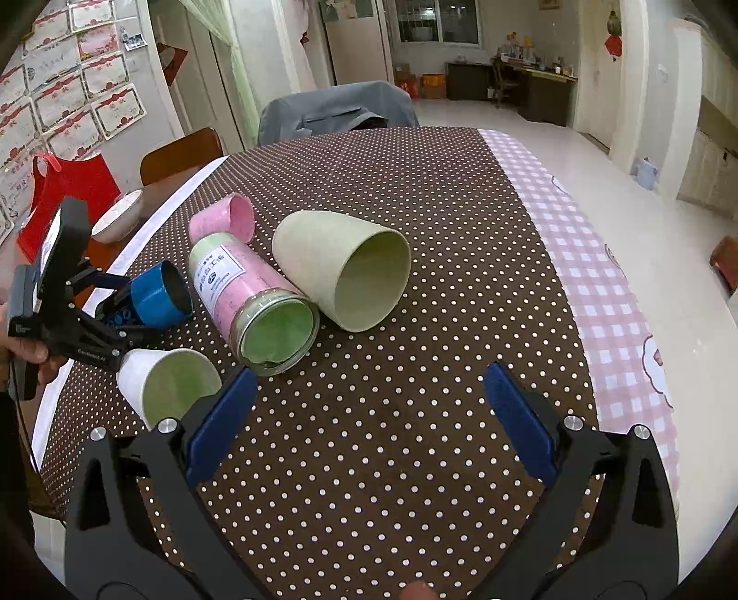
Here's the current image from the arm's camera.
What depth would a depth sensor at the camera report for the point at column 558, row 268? 0.23 metres
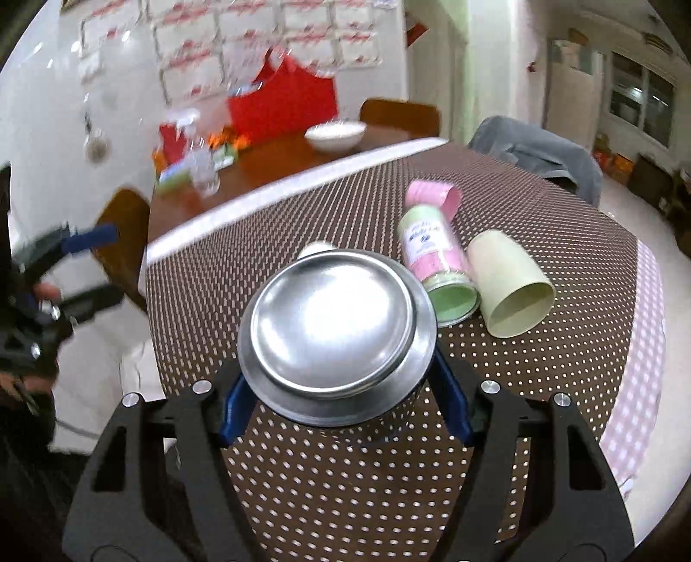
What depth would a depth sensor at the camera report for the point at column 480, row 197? 0.44 metres
